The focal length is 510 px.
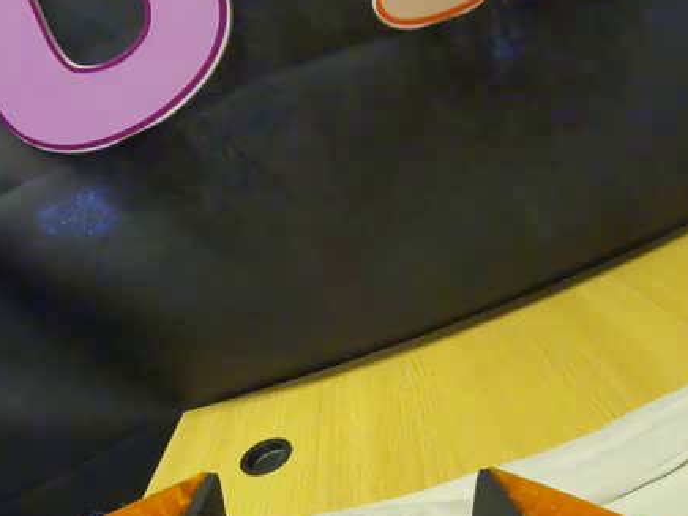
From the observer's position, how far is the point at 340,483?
355mm

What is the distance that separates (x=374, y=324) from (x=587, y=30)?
0.392 meters

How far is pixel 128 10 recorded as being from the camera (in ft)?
1.151

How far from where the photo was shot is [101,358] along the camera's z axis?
0.479 m

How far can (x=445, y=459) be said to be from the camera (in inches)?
13.36

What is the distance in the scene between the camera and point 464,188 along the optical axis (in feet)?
1.474

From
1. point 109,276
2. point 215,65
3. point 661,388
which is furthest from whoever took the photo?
point 109,276

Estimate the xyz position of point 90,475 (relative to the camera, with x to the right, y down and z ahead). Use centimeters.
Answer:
(-30.9, 30.0, 50.6)

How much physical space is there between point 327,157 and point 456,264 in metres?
0.172

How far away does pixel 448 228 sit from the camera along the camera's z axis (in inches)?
18.28

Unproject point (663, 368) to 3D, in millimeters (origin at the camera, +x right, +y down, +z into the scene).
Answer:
(246, 96, 325)

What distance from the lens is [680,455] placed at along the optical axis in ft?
0.757

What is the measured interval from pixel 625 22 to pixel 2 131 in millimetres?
605

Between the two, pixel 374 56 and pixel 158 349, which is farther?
pixel 158 349

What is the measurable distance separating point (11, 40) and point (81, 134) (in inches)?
5.10

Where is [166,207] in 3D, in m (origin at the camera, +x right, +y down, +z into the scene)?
(-0.158, -0.051, 0.429)

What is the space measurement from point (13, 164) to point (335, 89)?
0.306m

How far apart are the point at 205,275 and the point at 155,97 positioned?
191 millimetres

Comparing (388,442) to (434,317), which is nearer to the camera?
(388,442)

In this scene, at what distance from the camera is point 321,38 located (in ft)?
1.249

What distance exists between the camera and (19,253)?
0.422m

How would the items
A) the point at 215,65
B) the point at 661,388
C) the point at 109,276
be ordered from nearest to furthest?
the point at 661,388
the point at 215,65
the point at 109,276

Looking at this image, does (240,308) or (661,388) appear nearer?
(661,388)
